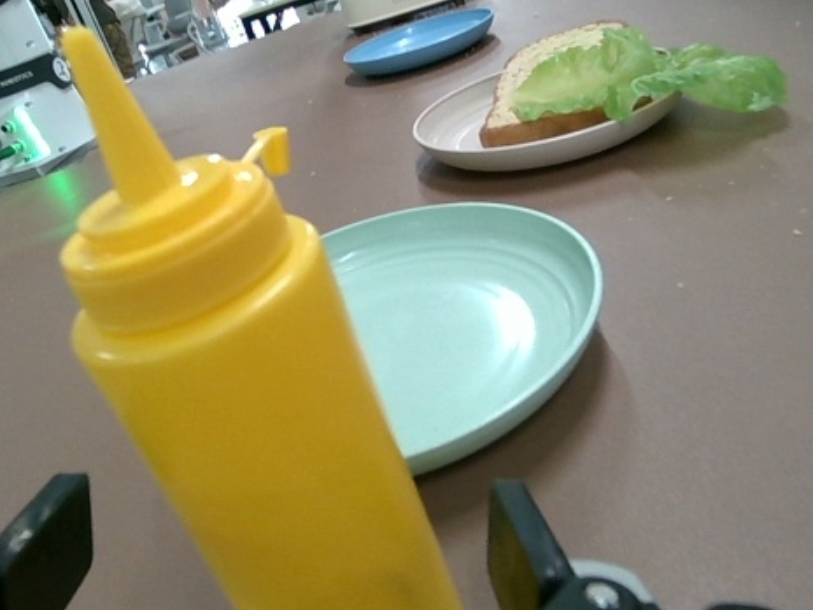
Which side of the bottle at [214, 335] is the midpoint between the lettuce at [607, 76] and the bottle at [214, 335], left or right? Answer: right
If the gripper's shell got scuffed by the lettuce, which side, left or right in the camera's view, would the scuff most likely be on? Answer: right
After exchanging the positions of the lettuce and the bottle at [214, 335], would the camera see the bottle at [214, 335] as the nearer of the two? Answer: no
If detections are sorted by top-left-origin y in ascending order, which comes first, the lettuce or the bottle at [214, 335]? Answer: the lettuce
